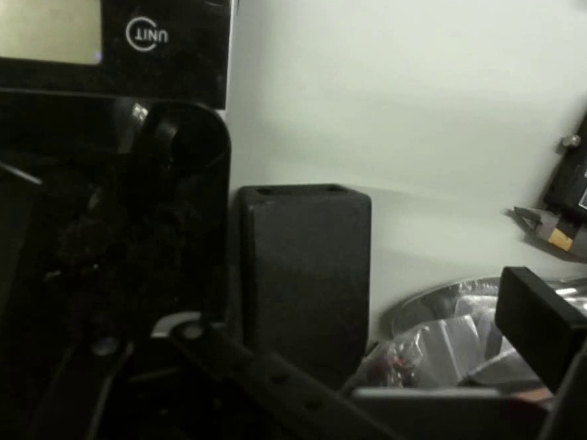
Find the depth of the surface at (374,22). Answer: 206 mm
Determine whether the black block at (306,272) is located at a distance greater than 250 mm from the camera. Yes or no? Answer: No
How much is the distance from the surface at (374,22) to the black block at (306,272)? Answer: 111 mm
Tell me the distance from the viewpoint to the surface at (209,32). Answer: 164 mm
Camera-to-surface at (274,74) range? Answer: 203 mm
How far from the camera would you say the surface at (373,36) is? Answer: 207 mm
